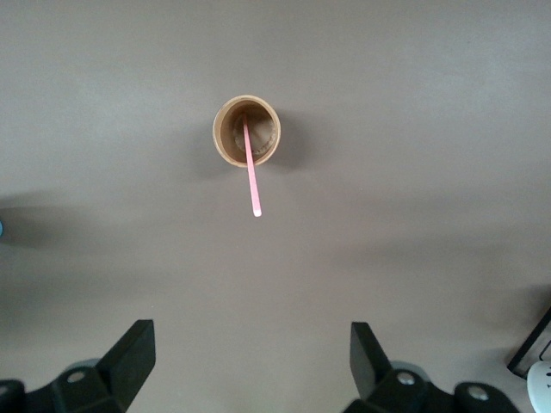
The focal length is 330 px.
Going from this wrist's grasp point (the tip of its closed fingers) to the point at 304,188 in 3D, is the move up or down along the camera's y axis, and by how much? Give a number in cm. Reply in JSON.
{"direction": "up", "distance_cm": 9.0}

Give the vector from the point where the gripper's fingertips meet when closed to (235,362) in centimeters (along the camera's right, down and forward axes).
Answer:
(-6.5, 21.9, 43.4)

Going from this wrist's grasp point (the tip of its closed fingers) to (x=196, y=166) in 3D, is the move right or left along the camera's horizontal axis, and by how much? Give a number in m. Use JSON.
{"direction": "left", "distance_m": 0.117}

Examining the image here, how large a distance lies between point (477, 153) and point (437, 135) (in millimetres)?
70

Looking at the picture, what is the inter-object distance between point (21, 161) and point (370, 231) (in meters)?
0.574

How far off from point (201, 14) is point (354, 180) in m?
0.336

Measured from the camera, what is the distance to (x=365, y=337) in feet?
0.427

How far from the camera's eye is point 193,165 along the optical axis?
0.526m

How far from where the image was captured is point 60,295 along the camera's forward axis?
0.576 m

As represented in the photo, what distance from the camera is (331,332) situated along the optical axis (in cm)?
58.2

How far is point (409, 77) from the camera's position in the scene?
493mm

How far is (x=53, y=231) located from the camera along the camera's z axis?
552 millimetres

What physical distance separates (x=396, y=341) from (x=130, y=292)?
0.472 metres

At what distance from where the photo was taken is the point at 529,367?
0.576 meters

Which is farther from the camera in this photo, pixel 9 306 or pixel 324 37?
pixel 9 306

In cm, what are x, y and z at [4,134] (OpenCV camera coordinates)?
(-43.0, -11.5, 52.0)

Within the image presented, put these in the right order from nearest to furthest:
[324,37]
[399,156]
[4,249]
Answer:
[324,37]
[399,156]
[4,249]

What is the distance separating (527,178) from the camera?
1.709 feet

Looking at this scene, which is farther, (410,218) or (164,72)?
(410,218)

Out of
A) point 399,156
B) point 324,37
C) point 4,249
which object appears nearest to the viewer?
point 324,37

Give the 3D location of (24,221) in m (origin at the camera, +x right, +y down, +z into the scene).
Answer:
(-0.421, 0.023, 0.549)

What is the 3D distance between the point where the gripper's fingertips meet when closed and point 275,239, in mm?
385

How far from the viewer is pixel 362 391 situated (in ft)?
0.428

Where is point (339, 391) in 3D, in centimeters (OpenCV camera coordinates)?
(11.4, 33.6, 60.7)

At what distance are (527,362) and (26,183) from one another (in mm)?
897

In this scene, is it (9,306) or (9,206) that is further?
(9,306)

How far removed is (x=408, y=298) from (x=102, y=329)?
0.540 meters
